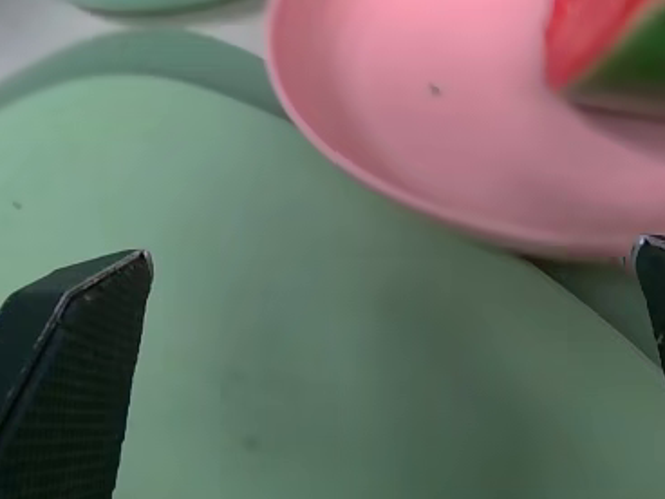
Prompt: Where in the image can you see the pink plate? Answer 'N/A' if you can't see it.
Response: (483, 102)

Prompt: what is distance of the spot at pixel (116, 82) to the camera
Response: About 26.0 cm

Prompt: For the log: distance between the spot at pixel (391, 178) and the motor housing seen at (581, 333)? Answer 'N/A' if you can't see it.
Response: N/A

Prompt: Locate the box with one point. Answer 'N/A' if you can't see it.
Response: N/A

